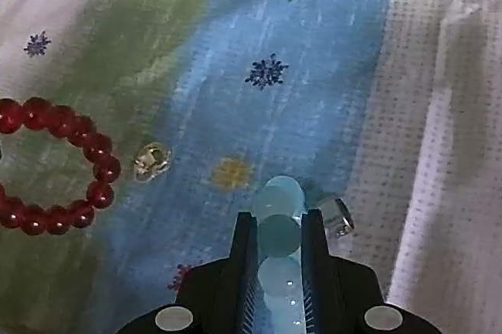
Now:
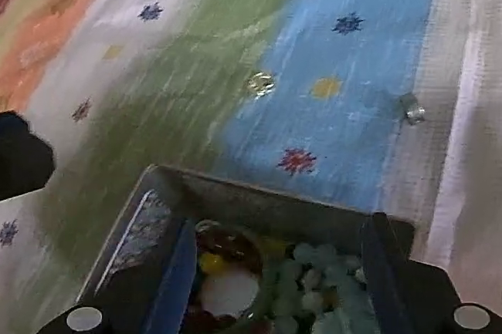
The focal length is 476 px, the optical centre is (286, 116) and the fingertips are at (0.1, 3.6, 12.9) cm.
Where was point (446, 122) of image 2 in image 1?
[391, 240]
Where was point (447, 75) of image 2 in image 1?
[397, 163]
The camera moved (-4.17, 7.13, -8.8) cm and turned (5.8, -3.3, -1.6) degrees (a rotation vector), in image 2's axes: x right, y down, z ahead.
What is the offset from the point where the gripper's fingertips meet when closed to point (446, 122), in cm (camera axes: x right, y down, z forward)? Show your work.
Match in image 1: (391, 240)
Lens distortion: small
Without the rotation = (391, 240) rotated by (-5.8, 3.3, 1.6) degrees = (420, 299)
Disparity in y = 299 - 122 = 177 px
Pixels from centre = 299 - 116 = 183 px
Depth = (focal length * move down - pixels from centre * move ahead) / disparity = (476 * 7.13 - 183 * (-8.8)) / 177 = (3393.88 - (-1610.4)) / 177 = 5004.28 / 177 = 28.3 cm
Right of the camera ≈ 9.9 cm
Down from the camera ≈ 0.3 cm
From the fingertips = (right, down, depth) - fingertips = (9.9, 0.3, 28.3) - (0.1, 3.6, 12.9) = (9.8, -3.3, 15.4) cm
If I closed now, would that point be between the fingertips? no
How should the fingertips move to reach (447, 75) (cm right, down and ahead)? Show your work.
Match in image 1: (397, 163)
Lens distortion: small
Without the rotation = (397, 163) rotated by (-5.8, 3.3, 1.6) degrees = (426, 217)
Disparity in y = 217 - 75 = 142 px
Pixels from centre = 217 - 116 = 101 px
Depth = (focal length * move down - pixels from centre * move ahead) / disparity = (476 * 7.13 - 101 * (-8.8)) / 142 = (3393.88 - (-888.8)) / 142 = 4282.68 / 142 = 30.2 cm
Right of the camera ≈ 10.6 cm
Down from the camera ≈ -2.8 cm
From the fingertips = (right, down, depth) - fingertips = (10.6, -2.8, 30.2) - (0.1, 3.6, 12.9) = (10.5, -6.4, 17.3) cm
If I closed now, would that point be between the fingertips? no
